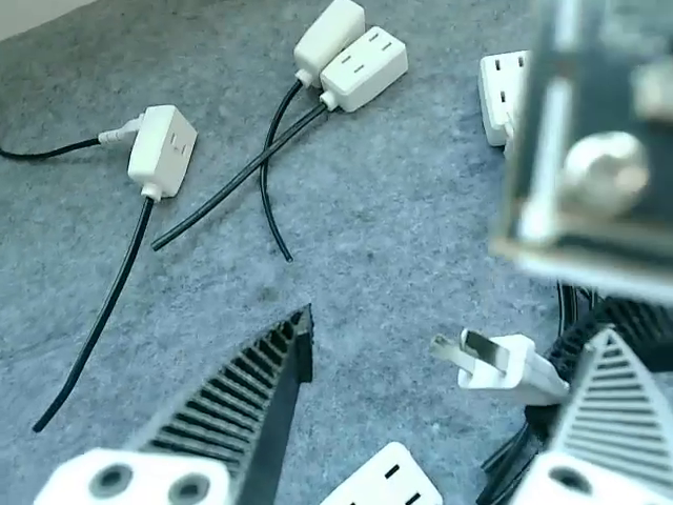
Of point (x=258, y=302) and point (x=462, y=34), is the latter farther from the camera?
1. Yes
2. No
1

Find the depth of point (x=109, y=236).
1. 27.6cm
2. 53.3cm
1

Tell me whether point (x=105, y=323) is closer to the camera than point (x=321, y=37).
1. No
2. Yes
2

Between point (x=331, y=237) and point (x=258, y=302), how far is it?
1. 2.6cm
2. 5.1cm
2

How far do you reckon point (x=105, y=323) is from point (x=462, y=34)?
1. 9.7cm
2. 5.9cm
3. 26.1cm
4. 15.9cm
3

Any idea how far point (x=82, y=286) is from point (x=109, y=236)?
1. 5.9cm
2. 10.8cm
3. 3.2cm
3

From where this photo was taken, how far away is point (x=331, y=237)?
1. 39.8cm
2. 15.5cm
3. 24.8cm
3

